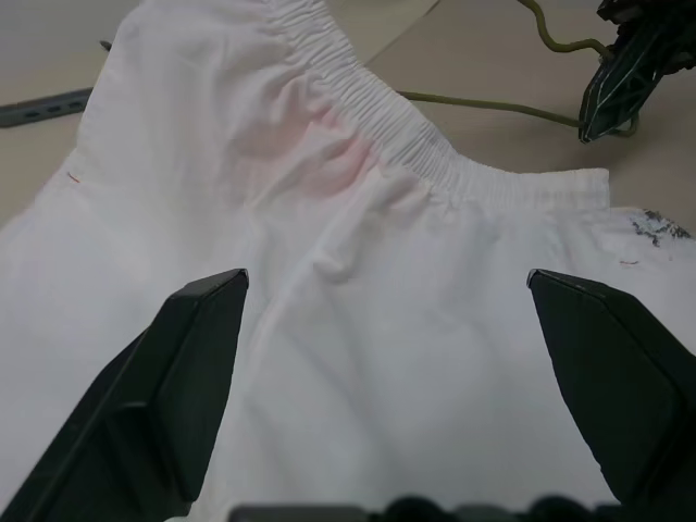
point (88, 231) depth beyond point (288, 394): 3 inches
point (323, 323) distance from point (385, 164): 4 inches
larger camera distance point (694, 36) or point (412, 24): point (412, 24)
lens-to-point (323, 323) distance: 8 inches
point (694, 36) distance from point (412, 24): 16 inches
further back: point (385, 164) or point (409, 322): point (385, 164)
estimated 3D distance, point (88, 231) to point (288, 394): 6 inches
